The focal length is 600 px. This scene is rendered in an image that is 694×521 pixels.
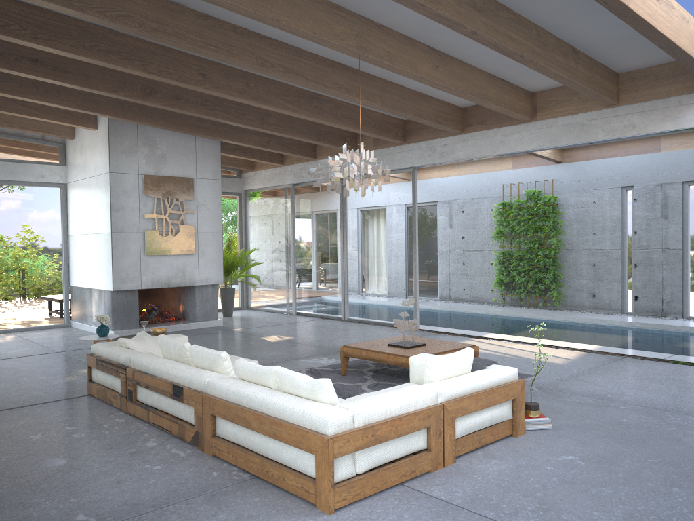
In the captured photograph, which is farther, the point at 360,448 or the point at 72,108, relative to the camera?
the point at 72,108

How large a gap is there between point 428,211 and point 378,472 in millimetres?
12230

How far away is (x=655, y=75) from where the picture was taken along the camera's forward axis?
709 centimetres

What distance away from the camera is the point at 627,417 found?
196 inches

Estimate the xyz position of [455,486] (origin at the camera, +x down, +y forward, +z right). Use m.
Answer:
(1.36, 3.63, 0.66)

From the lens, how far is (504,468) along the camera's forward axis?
390 cm

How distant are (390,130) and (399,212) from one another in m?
1.44

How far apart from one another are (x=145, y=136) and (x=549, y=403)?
305 inches

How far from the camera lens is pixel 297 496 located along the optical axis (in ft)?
11.5

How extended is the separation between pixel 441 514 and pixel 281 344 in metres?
5.79

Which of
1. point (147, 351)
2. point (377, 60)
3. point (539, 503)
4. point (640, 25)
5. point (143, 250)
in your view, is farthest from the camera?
point (143, 250)

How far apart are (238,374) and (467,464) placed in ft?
5.54

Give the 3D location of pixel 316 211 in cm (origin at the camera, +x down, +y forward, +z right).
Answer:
(-99, 1206, -61)

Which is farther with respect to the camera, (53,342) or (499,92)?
(53,342)

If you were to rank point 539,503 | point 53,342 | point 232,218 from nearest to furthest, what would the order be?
point 539,503 < point 53,342 < point 232,218

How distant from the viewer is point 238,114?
9208 millimetres

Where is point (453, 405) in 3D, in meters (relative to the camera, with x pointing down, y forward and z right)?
(0.96, 3.99, 0.71)

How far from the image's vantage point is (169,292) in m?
11.6

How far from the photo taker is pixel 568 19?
5963 millimetres

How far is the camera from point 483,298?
14097 mm

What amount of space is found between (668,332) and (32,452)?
9.30 metres

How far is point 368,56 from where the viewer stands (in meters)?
6.16

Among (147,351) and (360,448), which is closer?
(360,448)
